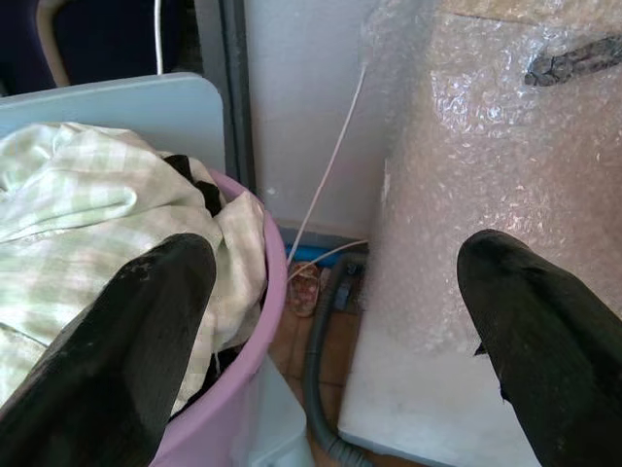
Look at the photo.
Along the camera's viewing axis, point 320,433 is 0.81 meters out.
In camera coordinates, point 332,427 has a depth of 0.83 meters.
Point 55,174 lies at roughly 0.27 meters from the camera.
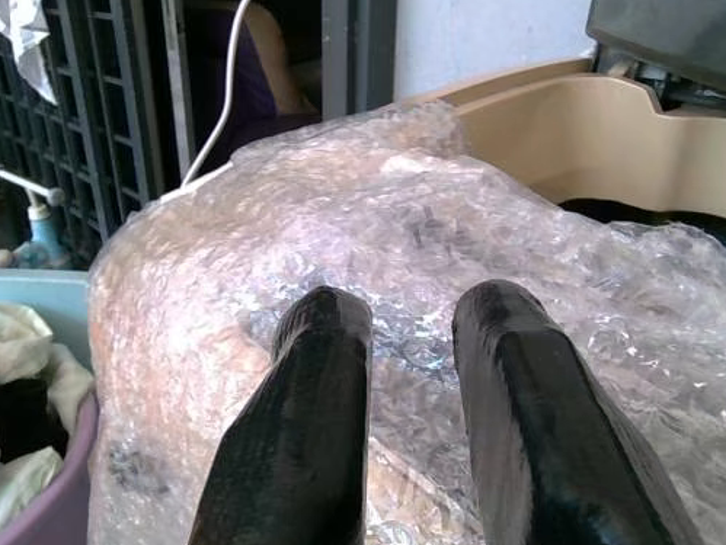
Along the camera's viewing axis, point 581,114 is 0.42 meters out.
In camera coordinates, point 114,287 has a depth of 0.26 meters.
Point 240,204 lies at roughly 0.25 meters from the camera.
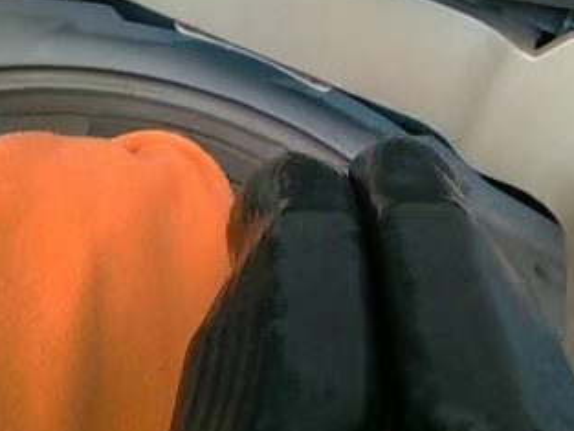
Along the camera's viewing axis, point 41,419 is 0.09 meters out.
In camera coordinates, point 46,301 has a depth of 0.09 meters.
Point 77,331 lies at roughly 0.09 meters from the camera.
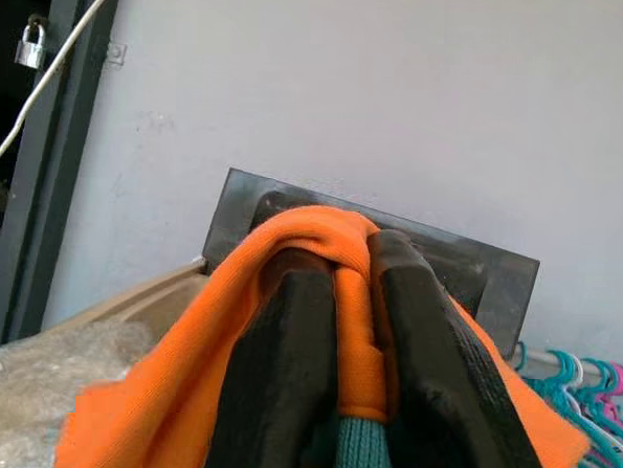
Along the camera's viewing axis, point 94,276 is 0.83 meters out.
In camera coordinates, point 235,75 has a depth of 0.77 meters.
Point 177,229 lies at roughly 0.80 meters from the camera.
